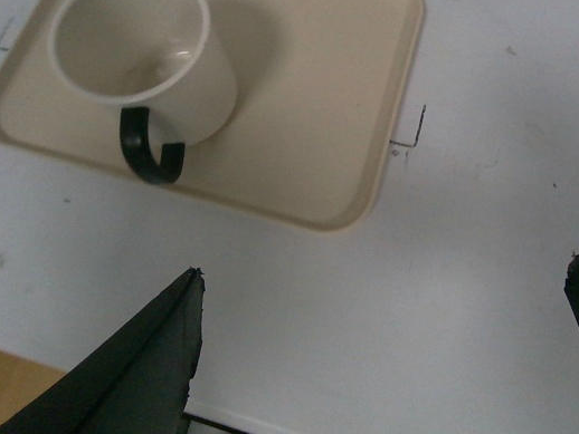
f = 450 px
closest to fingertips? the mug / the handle handle
